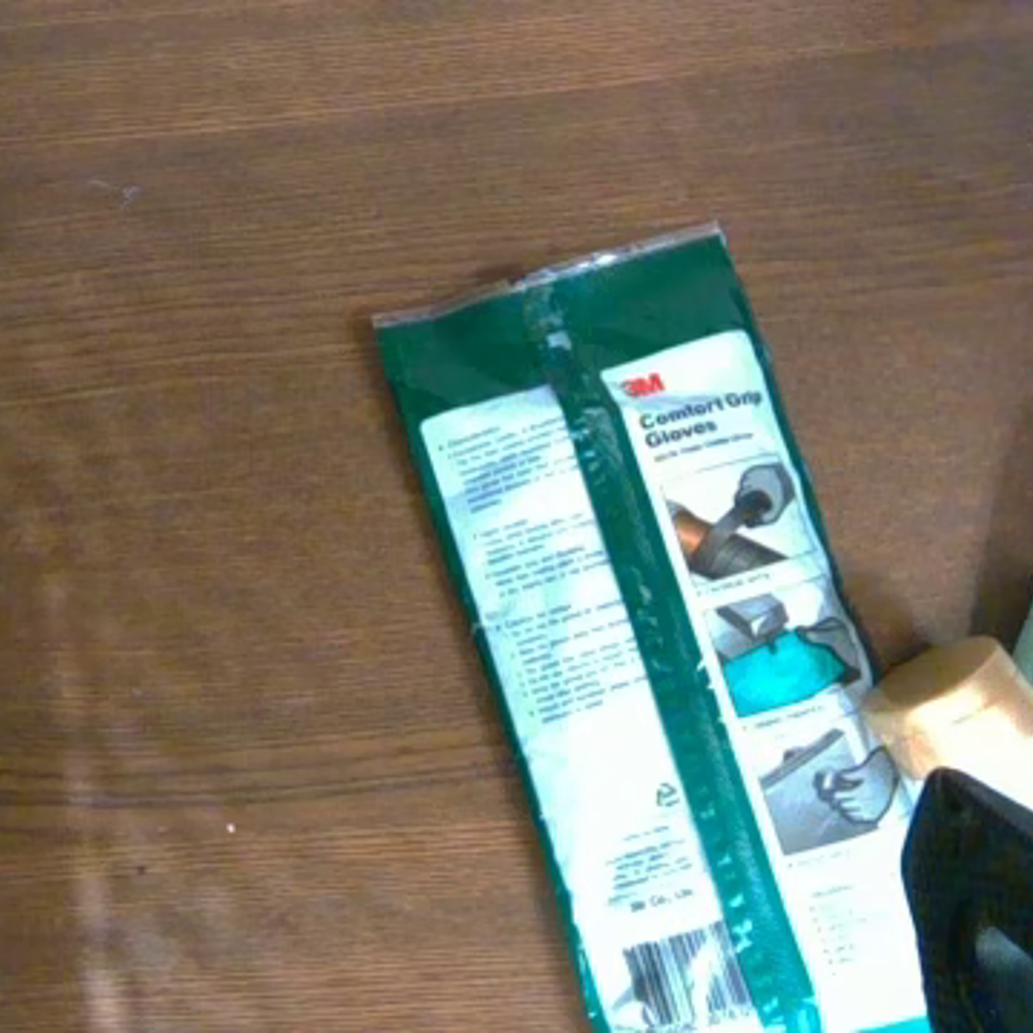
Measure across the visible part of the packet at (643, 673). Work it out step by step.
Real size ≈ 12.8 cm
Edge pixels: (506, 717), (848, 609)
Size in the image = √((848 − 506)² + (717 − 609)²) = 359 px
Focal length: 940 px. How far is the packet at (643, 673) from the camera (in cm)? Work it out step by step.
Distance from the camera = focal length × real size ÷ size in the image = 940 × 12.8 ÷ 359 = 33.5 cm
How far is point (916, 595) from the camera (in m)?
0.340
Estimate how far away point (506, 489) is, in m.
0.344
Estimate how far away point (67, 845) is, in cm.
35.0
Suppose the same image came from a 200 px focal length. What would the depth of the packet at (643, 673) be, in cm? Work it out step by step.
Distance from the camera = focal length × real size ÷ size in the image = 200 × 12.8 ÷ 359 = 7.1 cm
